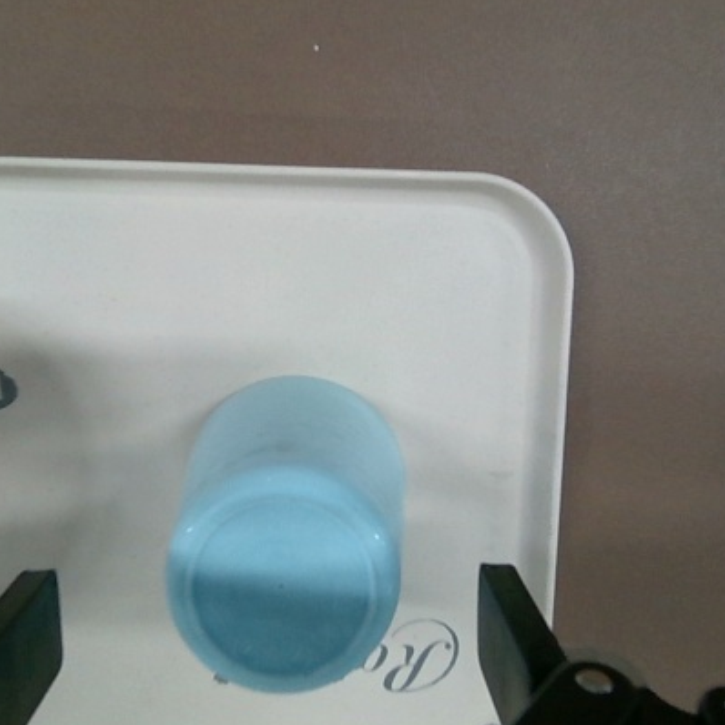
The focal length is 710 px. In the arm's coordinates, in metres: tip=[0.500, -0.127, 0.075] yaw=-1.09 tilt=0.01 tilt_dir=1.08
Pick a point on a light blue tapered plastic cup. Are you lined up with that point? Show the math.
Light blue tapered plastic cup: at (285, 534)
Going straight down, the gripper lands at: (272, 580)
Error right in the picture ≈ 0.003 m
Error up in the picture ≈ 0.015 m
Picture right, in the arm's axes = (cos(yaw), sin(yaw)) = (cos(-1.09), sin(-1.09)) = (0.462, -0.887)
Picture up, in the arm's axes = (-sin(yaw), cos(yaw)) = (0.887, 0.462)
Move = error right × picture right + error up × picture up = 0.003 × (0.462, -0.887) + 0.015 × (0.887, 0.462) = (0.015, 0.004) m
New position = tip + move = (0.500, -0.127) + (0.015, 0.004) = (0.515, -0.123) m
Length of the move = √(0.015² + 0.004²) = 0.016 m
Lined up (within 0.02 m)? 0.016 < 0.02, so yes
